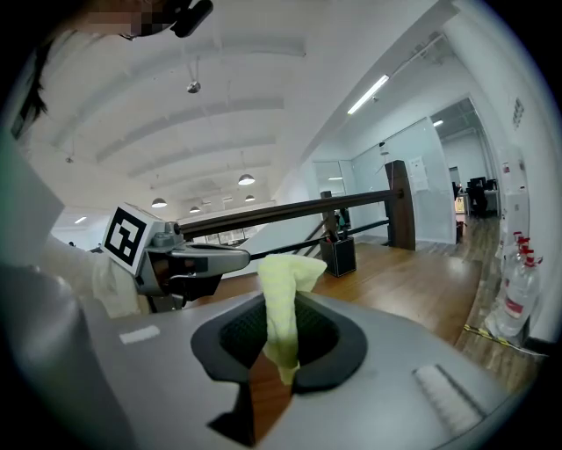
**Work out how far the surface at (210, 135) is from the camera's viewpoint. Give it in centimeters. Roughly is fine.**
312 centimeters, roughly.

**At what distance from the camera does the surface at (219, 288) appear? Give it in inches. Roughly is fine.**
Close to 20 inches.

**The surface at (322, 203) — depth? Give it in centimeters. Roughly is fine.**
Roughly 77 centimeters from the viewpoint.

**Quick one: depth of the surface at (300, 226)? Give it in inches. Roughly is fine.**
The depth is 98 inches.

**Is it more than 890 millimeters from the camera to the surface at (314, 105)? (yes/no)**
Yes

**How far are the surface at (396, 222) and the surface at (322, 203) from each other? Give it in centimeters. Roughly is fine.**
83 centimeters

